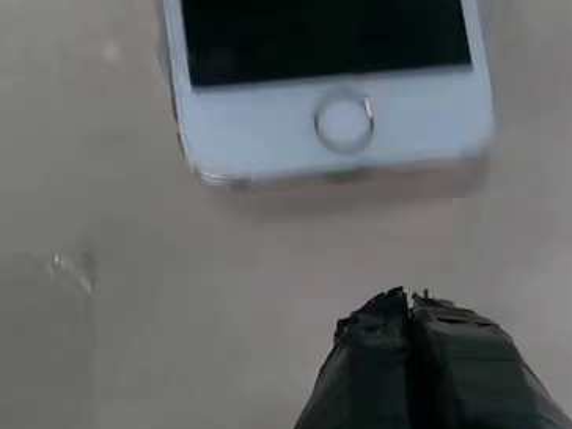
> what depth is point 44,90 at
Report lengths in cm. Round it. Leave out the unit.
12
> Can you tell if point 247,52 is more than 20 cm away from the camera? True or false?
false
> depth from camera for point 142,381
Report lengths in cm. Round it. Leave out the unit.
12
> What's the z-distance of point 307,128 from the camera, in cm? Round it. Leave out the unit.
12
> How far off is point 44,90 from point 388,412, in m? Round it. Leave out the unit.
0.09
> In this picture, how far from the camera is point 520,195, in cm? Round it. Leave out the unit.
13
